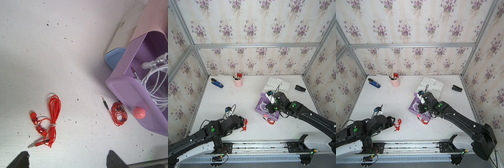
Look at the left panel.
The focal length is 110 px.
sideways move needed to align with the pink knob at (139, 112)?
0.150 m to the right

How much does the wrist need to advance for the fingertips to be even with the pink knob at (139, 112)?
~0.124 m

